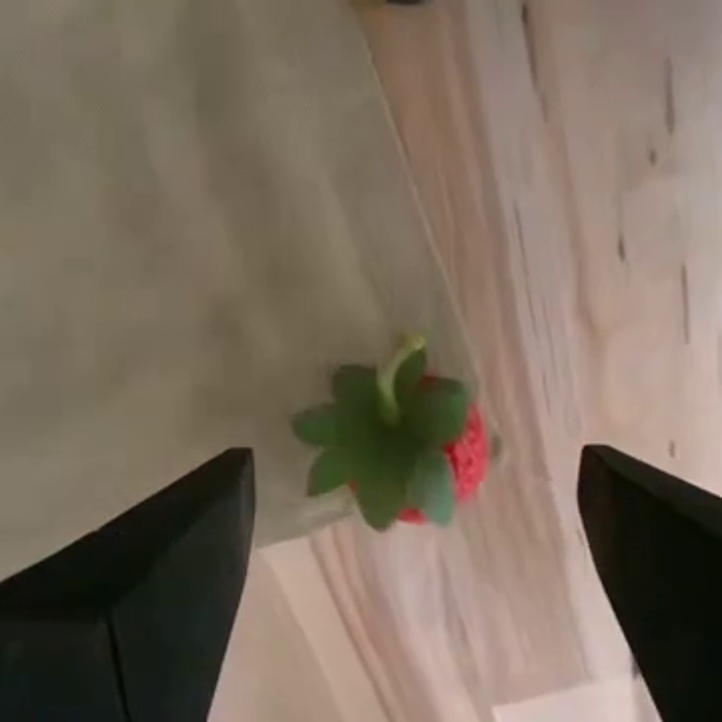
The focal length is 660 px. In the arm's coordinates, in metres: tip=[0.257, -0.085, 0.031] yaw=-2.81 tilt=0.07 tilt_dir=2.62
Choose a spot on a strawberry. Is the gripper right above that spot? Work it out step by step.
Strawberry: pixel (398, 434)
Where the gripper would land: (406, 402)
Error right in the image: about -0.001 m
Error up in the image: about -0.006 m
Image right, in the arm's axes = (cos(yaw), sin(yaw)) = (cos(-2.81), sin(-2.81)) = (-0.946, -0.326)
Image up, in the arm's axes = (-sin(yaw), cos(yaw)) = (0.326, -0.946)
Move = error right * image right + error up * image up = -0.001 * (-0.946, -0.326) + (-0.006) * (0.326, -0.946) = (-0.001, 0.006) m
Target = tip + move = (0.257, -0.085) + (-0.001, 0.006) = (0.256, -0.079) m
Distance to move = sqrt((-0.001)^2 + 0.006^2) = 0.006 m
Lined up (within 0.02 m)? 0.006 < 0.02, so yes
